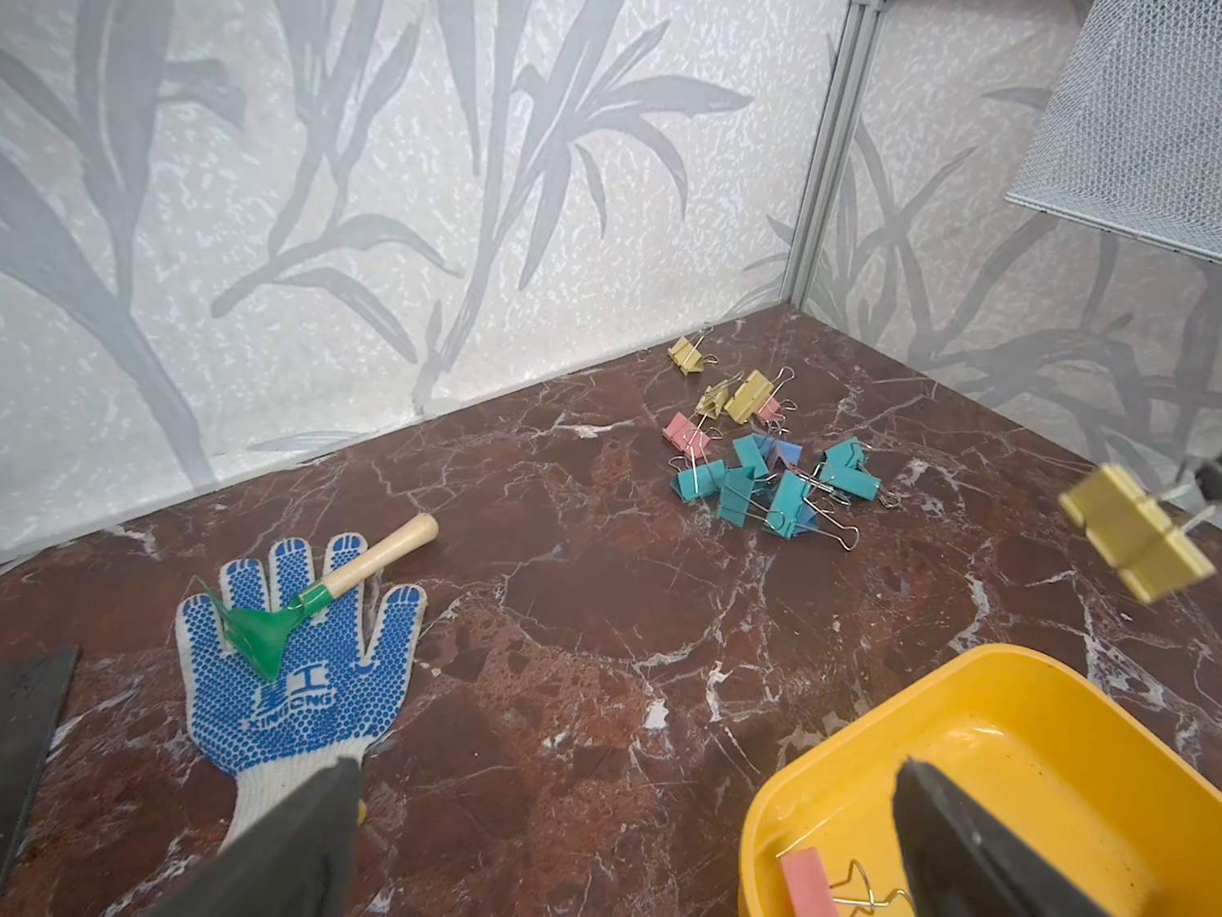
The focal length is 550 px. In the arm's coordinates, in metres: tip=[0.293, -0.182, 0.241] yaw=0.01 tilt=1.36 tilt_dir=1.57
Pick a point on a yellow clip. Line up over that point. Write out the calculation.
Yellow clip: at (1137, 539)
Spot straight below the gripper: below the image
Error right in the image ≈ 0.211 m
Error up in the image ≈ 0.116 m
Image right, in the arm's axes = (cos(yaw), sin(yaw)) = (cos(0.01), sin(0.01)) = (1.000, 0.010)
Image up, in the arm's axes = (-sin(yaw), cos(yaw)) = (-0.010, 1.000)
Move = error right * image right + error up * image up = 0.211 * (1.000, 0.010) + 0.116 * (-0.010, 1.000) = (0.210, 0.118) m
Goal = tip + move = (0.293, -0.182) + (0.210, 0.118) = (0.503, -0.064) m
Distance to move = sqrt(0.210^2 + 0.118^2) = 0.241 m
Lined up before the move (within 0.02 m)? 0.241 >= 0.02, so no
